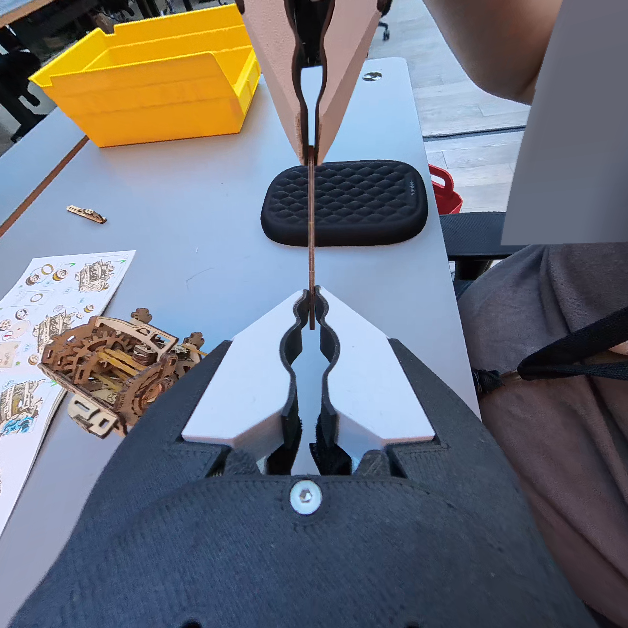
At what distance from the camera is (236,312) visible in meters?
0.26

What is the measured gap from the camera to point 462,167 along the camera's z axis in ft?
4.70

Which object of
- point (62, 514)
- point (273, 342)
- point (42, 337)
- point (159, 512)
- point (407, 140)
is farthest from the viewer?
point (407, 140)

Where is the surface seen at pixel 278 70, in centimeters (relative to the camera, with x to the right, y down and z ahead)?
(-1.7, -11.6, 12.5)

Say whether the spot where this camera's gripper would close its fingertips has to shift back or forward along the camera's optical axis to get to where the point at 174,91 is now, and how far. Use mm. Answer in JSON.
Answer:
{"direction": "forward", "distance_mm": 224}

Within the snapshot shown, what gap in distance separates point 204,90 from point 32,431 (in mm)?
449

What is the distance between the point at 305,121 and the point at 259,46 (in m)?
0.04

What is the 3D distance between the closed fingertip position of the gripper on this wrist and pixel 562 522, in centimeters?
22.3

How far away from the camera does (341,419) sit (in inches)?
2.72

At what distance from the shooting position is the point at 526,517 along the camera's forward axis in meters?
0.05

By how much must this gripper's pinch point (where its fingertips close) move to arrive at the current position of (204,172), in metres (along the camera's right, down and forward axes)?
(-0.160, -0.194, 0.234)

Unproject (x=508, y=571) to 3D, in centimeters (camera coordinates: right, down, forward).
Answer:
(3.1, 4.0, 4.1)

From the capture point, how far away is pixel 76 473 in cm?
20.0

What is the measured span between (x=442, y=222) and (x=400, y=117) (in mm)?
171

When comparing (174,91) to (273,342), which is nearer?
(273,342)

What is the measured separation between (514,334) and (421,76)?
265.5cm

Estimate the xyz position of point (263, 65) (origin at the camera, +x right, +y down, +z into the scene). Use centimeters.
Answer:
(-2.4, -12.1, 12.8)

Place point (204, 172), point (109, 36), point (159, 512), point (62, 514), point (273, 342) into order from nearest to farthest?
1. point (159, 512)
2. point (273, 342)
3. point (62, 514)
4. point (204, 172)
5. point (109, 36)

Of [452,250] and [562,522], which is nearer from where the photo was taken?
[562,522]

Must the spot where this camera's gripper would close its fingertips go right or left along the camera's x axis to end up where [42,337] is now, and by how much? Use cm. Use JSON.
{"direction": "left", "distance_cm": 26.8}

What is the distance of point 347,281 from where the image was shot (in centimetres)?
25.8

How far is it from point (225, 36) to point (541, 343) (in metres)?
0.67

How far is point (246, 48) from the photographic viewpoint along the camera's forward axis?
477mm

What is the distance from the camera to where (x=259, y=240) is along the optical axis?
302 millimetres

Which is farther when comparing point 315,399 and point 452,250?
point 452,250

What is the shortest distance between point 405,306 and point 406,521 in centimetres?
20.5

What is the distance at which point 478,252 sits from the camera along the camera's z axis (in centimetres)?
40.2
